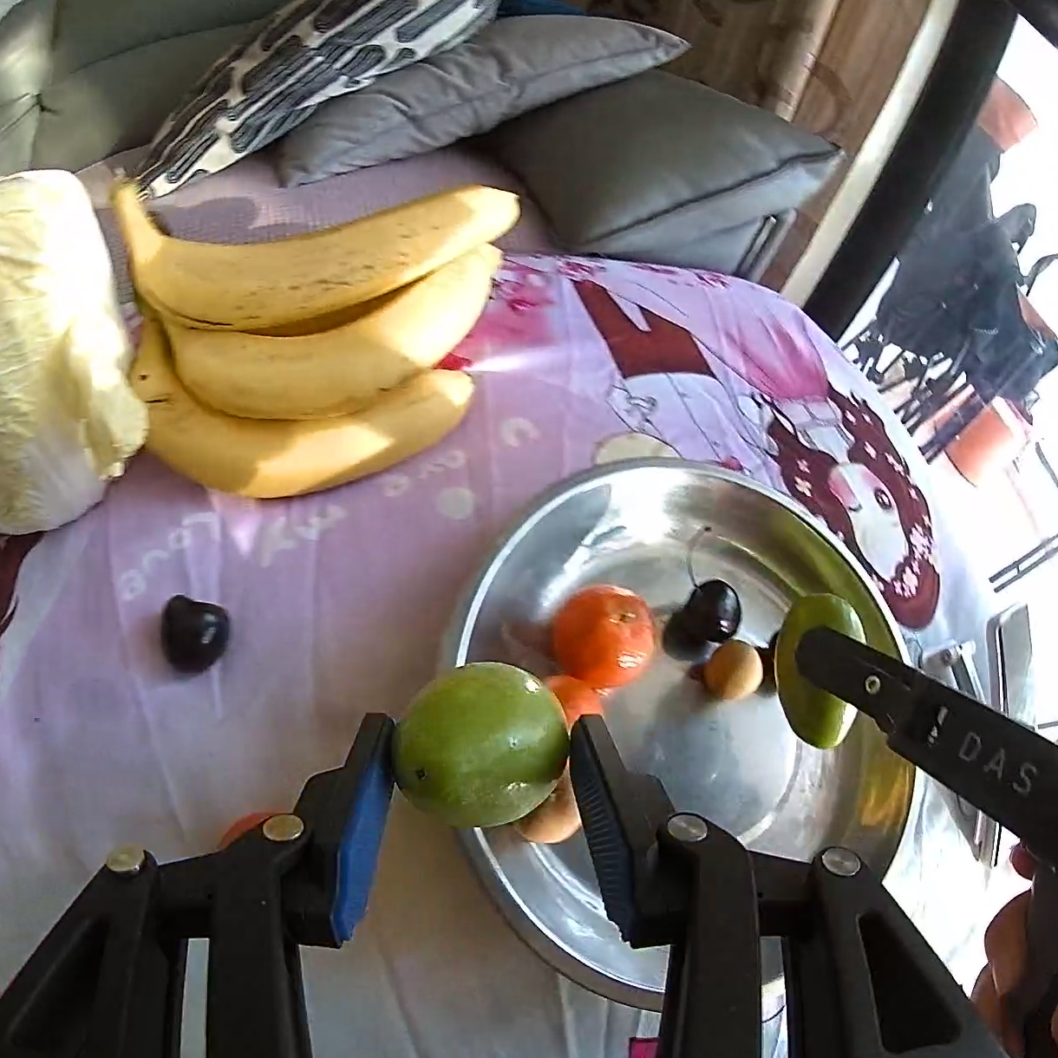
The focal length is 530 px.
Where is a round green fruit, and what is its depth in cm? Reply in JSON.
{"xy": [482, 738], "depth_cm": 10.6}
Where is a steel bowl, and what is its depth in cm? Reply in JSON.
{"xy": [651, 526], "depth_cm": 24.2}
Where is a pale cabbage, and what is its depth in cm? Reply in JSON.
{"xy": [63, 409], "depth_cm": 14.2}
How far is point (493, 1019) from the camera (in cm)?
14.6
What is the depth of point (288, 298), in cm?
17.7
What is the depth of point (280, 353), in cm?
19.0
